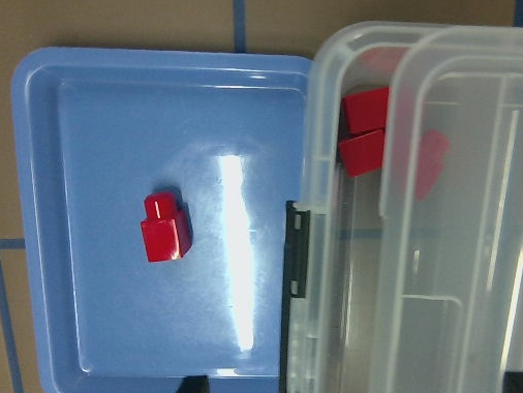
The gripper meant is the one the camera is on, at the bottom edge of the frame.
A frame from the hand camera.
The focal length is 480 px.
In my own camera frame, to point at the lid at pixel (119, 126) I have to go up.
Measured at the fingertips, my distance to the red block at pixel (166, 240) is two hundred eighty-seven millimetres.
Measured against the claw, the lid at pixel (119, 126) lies left.
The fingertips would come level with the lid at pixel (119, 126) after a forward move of two hundred sixty-six millimetres.
